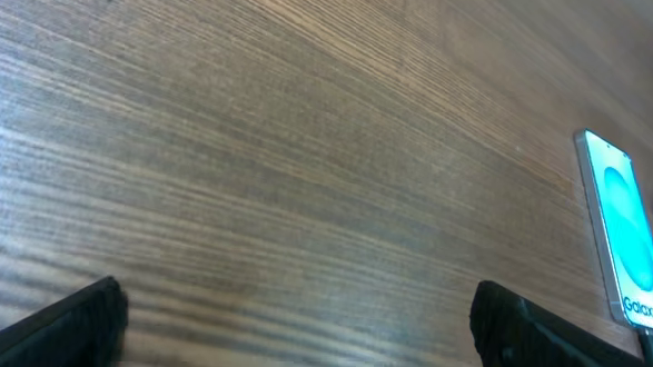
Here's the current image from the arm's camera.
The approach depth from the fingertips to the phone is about fifteen centimetres.
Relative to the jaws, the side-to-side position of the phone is twenty-three centimetres right.
